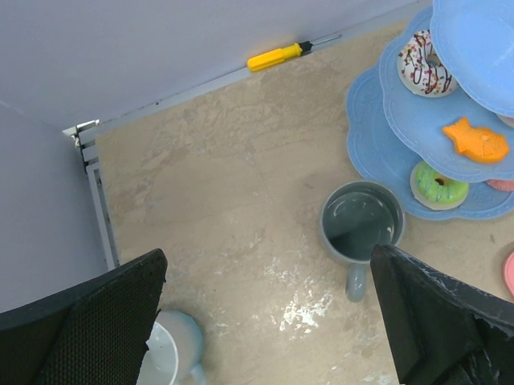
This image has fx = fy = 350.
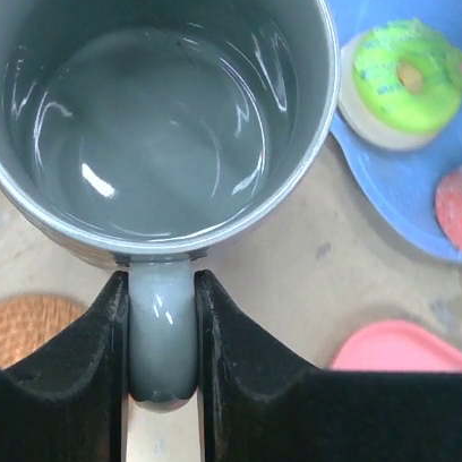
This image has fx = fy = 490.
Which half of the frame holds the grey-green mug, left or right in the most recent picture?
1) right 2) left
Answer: 2
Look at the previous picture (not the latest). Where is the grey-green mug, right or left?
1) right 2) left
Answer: 1
